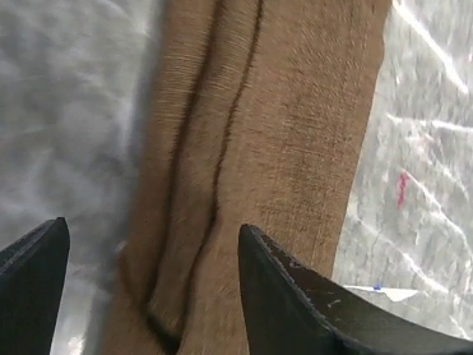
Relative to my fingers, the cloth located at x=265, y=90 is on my right.
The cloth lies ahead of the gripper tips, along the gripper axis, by 5.2cm.
